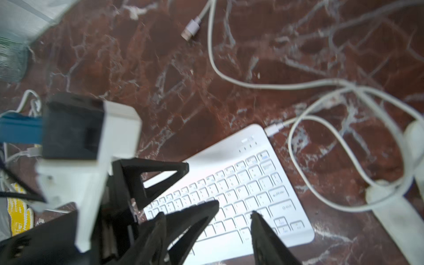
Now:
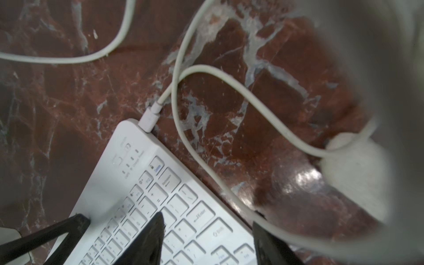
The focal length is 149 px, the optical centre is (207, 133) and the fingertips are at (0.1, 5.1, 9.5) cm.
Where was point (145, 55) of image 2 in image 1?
[284, 98]
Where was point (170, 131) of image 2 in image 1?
[279, 140]
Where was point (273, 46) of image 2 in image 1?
[360, 124]
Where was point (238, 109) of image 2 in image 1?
[327, 146]
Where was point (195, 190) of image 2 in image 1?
[282, 178]
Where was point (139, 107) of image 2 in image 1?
[266, 121]
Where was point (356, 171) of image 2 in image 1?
[385, 199]
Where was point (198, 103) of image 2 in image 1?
[304, 133]
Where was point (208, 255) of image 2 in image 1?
[272, 220]
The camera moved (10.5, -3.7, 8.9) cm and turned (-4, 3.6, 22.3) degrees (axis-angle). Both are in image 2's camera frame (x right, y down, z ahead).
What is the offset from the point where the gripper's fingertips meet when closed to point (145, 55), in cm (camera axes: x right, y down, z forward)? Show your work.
Match in image 1: (284, 98)
Lens distortion: small
Corrected for the turn = (284, 98) rotated by (4, -3.6, -22.3) degrees = (254, 63)
Parallax in x = 254 - 145 = 109 px
Pixels from centre = 254 - 207 = 47 px
Depth = (focal length * move right - pixels from centre * move ahead) / parallax = (149 * 10.5 - 47 * 8.9) / 109 = (1564.5 - 418.3) / 109 = 1146.2 / 109 = 10.5 cm
Right of the camera ~ -4.3 cm
Down from the camera ~ -5.2 cm
Offset = (right, down, depth) - fingertips = (-4.3, -5.2, 10.5) - (0.1, 5.1, 9.5) = (-4.4, -10.3, 1.0) cm
Would closing now pinch that exact spot? no
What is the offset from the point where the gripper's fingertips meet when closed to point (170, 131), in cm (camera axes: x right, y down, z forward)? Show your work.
Match in image 1: (279, 140)
Lens distortion: small
Corrected for the turn = (279, 140) rotated by (4, -3.6, -22.3) degrees = (264, 104)
Parallax in x = 264 - 170 = 94 px
Pixels from centre = 264 - 207 = 57 px
Depth = (focal length * move right - pixels from centre * move ahead) / parallax = (149 * 10.5 - 57 * 8.9) / 94 = (1564.5 - 507.3) / 94 = 1057.2 / 94 = 11.2 cm
Right of the camera = (x - centre x) * depth / focal length = (170 - 207) * 11.2 / 149 = -2.8 cm
Down from the camera = (y - centre y) * depth / focal length = (131 - 133) * 11.2 / 149 = -0.2 cm
Offset = (right, down, depth) - fingertips = (-2.8, -0.2, 11.2) - (0.1, 5.1, 9.5) = (-2.9, -5.3, 1.7) cm
Would closing now pinch that exact spot? no
